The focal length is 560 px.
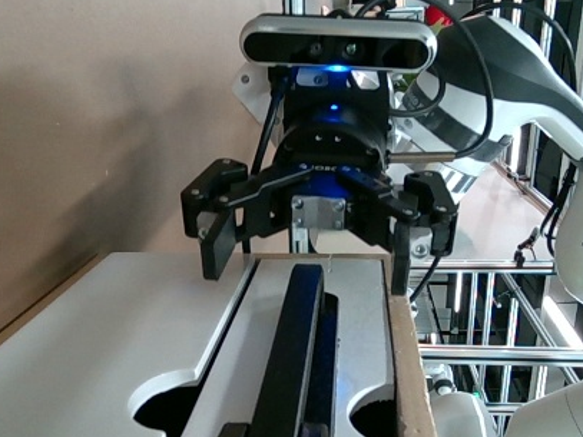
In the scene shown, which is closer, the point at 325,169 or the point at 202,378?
the point at 202,378

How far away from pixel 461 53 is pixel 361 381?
1.065ft

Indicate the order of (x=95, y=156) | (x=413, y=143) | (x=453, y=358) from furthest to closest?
(x=453, y=358) → (x=413, y=143) → (x=95, y=156)

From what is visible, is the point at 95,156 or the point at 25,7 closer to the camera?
the point at 25,7

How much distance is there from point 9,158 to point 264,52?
14.4cm

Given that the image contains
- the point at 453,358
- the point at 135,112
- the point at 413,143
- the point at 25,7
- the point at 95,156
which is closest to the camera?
the point at 25,7

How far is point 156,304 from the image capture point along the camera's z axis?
29.2cm

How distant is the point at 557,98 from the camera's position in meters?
0.47

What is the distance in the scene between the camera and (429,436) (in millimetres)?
190

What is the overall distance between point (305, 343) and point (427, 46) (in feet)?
0.61

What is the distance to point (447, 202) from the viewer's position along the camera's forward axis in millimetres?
317

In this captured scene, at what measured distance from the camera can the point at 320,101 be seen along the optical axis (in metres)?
0.34

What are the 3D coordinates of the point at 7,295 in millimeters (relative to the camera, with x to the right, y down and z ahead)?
(-144, 40, 283)

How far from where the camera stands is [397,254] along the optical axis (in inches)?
11.59

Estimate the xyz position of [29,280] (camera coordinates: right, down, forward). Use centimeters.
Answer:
(-14.2, 3.4, 30.2)

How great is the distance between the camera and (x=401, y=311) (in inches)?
11.05

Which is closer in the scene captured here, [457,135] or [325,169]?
[325,169]

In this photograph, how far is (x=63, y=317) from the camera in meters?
0.28

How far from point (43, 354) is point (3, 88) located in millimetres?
135

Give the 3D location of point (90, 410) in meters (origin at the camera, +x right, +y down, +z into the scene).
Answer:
(-0.076, 0.073, 0.208)

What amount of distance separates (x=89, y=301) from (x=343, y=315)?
0.448 feet

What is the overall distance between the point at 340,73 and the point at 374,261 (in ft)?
0.38

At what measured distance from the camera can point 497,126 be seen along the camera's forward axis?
0.47 metres
